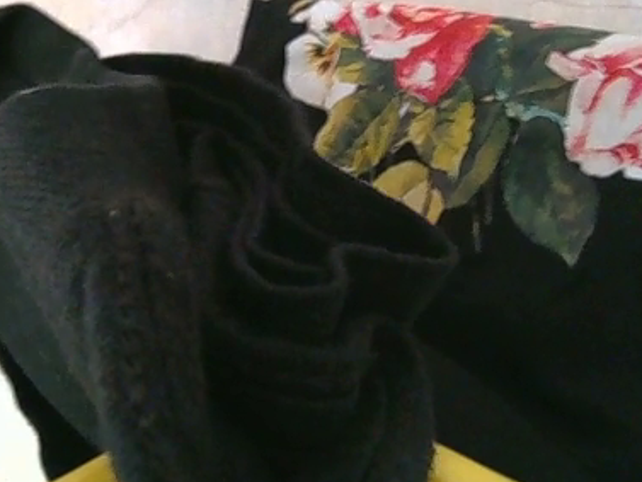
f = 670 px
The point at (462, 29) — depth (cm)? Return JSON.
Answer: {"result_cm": 23.8}
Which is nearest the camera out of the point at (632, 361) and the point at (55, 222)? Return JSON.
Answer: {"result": "point at (55, 222)"}
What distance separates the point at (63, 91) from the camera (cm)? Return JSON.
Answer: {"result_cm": 7.7}
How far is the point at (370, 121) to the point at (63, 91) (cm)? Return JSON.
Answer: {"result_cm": 18.7}
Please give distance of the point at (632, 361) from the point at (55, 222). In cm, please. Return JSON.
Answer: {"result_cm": 16.6}
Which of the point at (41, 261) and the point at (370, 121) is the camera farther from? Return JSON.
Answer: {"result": "point at (370, 121)"}
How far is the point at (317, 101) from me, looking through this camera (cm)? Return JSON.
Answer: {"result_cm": 27.2}
